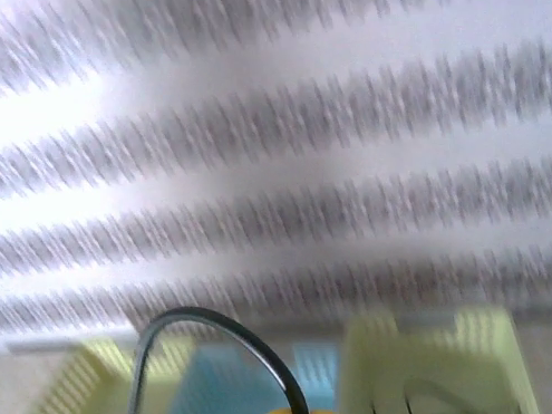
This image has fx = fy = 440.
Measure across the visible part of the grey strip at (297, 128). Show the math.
True span ≈ 7.6 cm
Endpoints: (292, 90), (301, 153)
Span in the image = √((301 - 292)² + (153 - 90)²) = 64 px
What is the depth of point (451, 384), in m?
0.584
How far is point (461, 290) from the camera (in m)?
0.658
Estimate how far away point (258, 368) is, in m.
0.614
